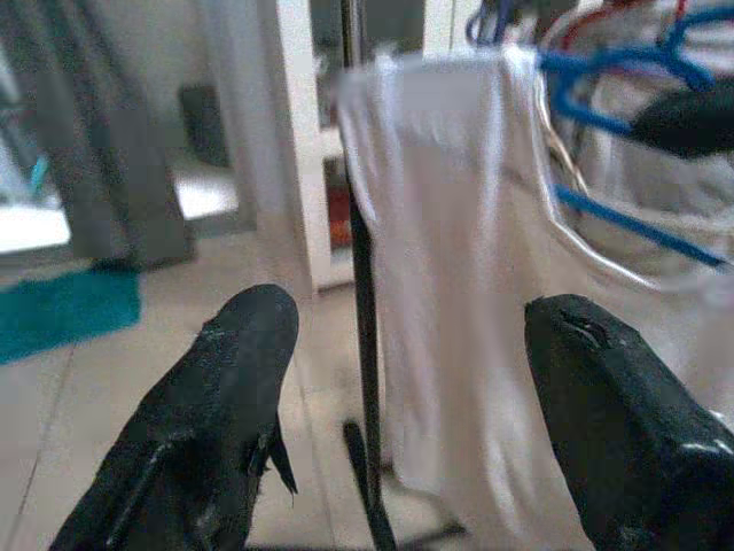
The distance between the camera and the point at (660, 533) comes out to 0.063 m.
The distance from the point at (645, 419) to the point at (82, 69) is 1.249 m.
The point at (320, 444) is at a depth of 0.970 m.
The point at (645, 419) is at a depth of 0.061 m.
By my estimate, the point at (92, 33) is 0.998 m from the camera.
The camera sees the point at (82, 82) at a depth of 1.023 m.
